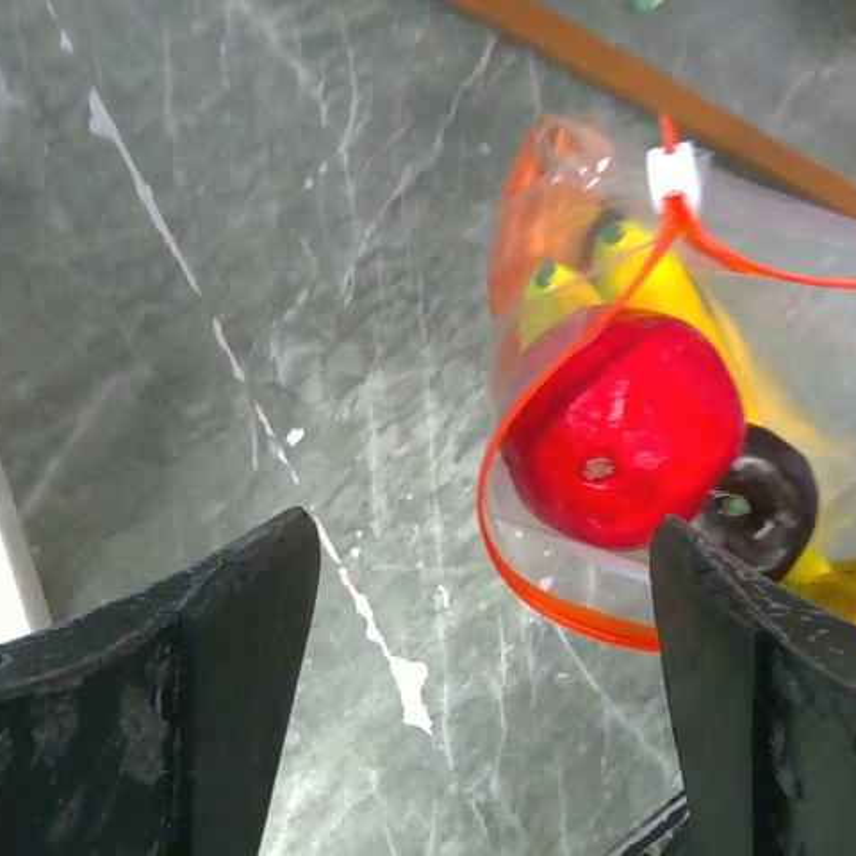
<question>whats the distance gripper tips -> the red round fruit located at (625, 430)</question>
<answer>7.1 cm</answer>
